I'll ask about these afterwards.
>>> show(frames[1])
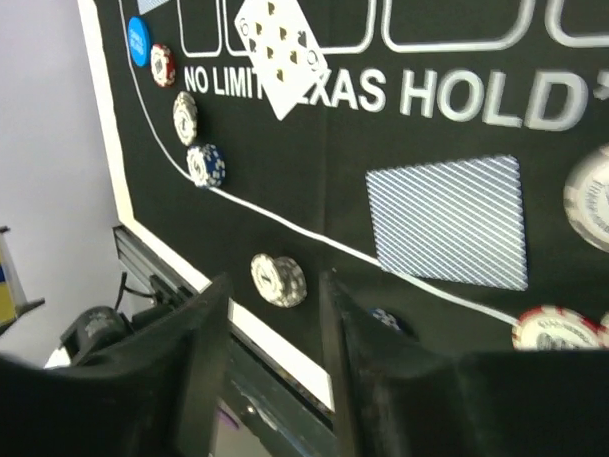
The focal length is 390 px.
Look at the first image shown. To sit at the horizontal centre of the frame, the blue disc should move right.
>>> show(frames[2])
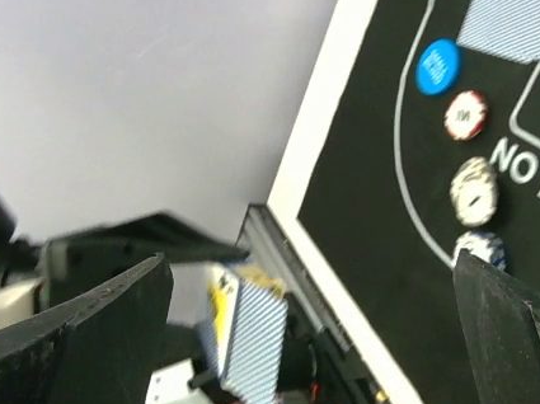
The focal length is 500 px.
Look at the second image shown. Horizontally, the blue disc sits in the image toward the right.
